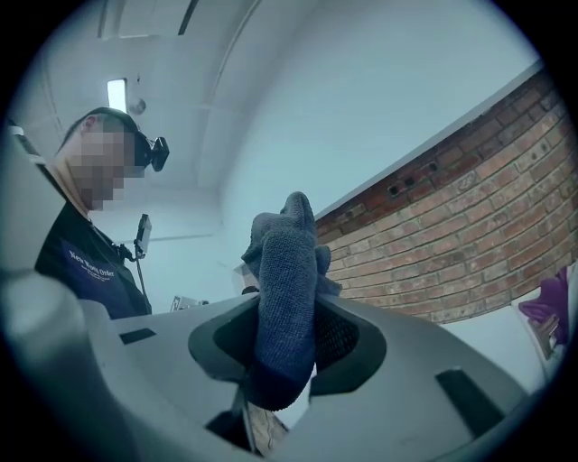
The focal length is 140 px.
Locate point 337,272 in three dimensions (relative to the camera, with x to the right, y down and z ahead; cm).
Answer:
(30.1, 26.0, 78.8)

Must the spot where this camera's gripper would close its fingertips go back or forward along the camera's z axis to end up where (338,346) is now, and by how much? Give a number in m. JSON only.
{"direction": "back", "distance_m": 0.035}

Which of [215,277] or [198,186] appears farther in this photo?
[198,186]

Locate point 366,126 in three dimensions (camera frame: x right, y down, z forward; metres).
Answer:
(0.331, -0.438, 0.450)

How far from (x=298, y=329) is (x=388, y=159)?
1.944 feet

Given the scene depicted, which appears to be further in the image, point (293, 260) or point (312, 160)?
point (312, 160)

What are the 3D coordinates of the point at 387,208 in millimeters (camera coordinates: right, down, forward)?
(464, -97, 548)

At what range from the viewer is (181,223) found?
6.719ft

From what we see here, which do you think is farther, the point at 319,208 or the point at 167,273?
the point at 167,273

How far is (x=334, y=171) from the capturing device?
603mm

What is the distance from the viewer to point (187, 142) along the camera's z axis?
1.546 m

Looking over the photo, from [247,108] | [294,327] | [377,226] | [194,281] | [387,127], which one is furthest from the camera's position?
[194,281]

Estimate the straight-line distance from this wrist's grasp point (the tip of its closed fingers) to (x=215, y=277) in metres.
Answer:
2.371

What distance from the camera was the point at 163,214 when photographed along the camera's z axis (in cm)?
192.1

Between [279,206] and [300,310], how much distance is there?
3.010ft

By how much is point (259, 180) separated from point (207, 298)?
194.2 centimetres

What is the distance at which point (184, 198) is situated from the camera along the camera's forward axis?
7.328 feet

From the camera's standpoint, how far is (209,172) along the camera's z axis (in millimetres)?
2235

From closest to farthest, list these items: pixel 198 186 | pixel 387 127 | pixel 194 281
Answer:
pixel 387 127
pixel 194 281
pixel 198 186

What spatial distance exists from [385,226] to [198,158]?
8.638 feet

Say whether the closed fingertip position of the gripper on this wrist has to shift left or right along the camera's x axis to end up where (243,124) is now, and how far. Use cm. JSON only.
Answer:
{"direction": "left", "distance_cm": 59.2}

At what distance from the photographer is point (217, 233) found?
7.585 ft

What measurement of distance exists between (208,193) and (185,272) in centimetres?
161.2

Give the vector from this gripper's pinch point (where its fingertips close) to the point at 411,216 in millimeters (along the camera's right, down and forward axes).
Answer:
(536, -112, 361)

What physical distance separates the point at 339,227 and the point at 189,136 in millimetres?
2298

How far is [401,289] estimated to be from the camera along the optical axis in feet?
1.637

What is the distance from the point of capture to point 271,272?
9.6 cm
